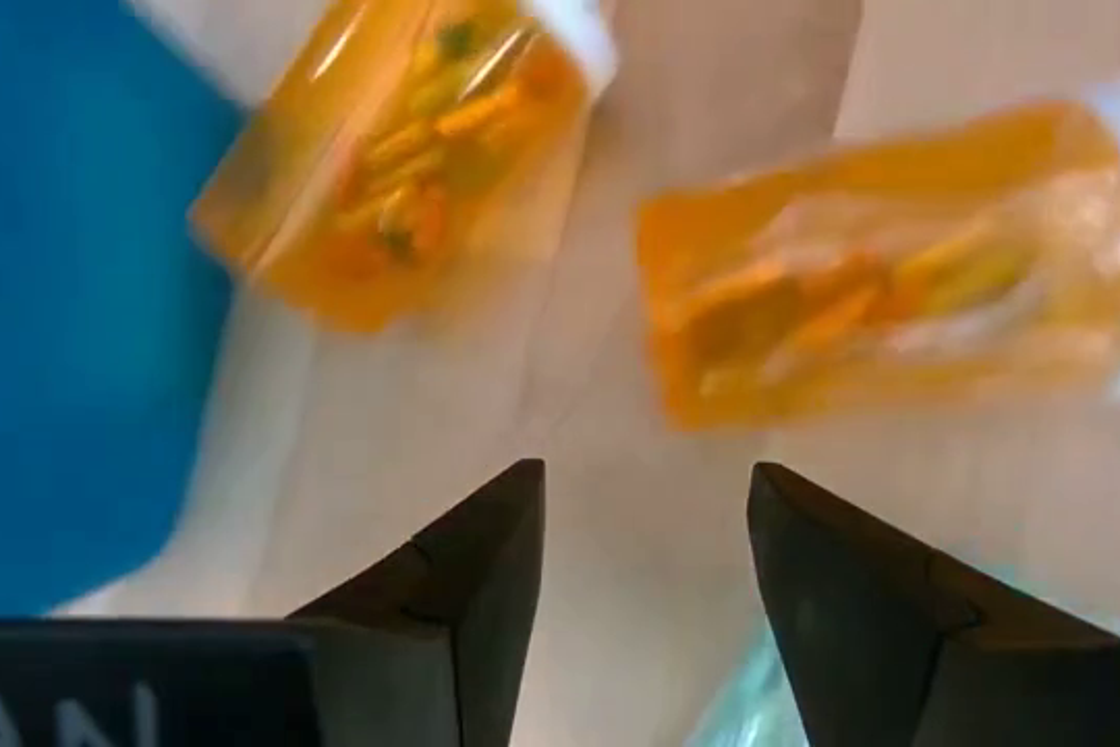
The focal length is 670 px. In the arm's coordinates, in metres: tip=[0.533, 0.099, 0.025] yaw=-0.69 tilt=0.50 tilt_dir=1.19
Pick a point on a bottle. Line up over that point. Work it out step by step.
Bottle: at (432, 90)
Spot straight below the gripper: (659, 492)
Offset right in the picture ≈ -0.033 m
Offset up in the picture ≈ 0.066 m
Picture right, in the arm's axes = (cos(yaw), sin(yaw)) = (cos(-0.69), sin(-0.69)) = (0.771, -0.637)
Picture up, in the arm's axes = (-sin(yaw), cos(yaw)) = (0.637, 0.771)
Move = offset right × picture right + offset up × picture up = -0.033 × (0.771, -0.637) + 0.066 × (0.637, 0.771) = (0.017, 0.072) m
Goal = tip + move = (0.533, 0.099) + (0.017, 0.072) = (0.550, 0.171) m
Distance to move = √(0.017² + 0.072²) = 0.074 m
Lined up already (within 0.02 m)? 0.074 ≥ 0.02, so no
